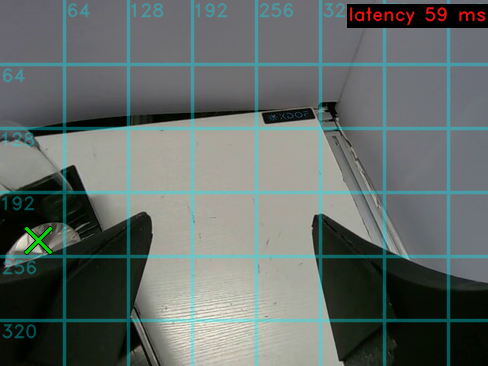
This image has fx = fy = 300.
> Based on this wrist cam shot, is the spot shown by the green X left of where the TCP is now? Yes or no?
yes
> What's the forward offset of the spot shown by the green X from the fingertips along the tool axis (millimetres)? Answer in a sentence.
I'd say 65 mm.
